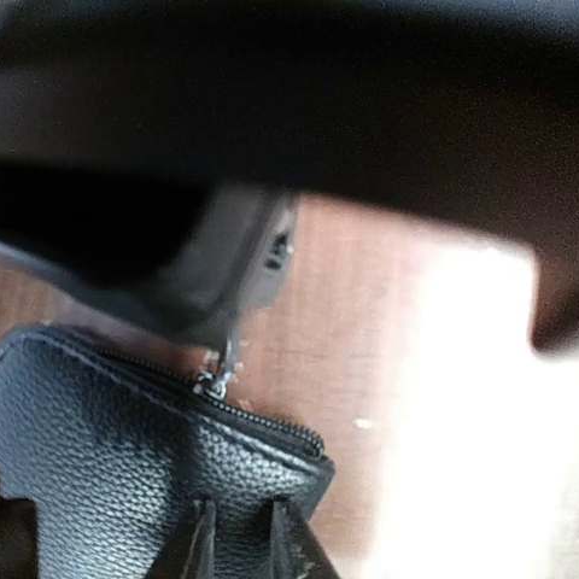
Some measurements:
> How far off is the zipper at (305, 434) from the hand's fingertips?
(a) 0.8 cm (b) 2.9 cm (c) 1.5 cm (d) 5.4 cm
(b)
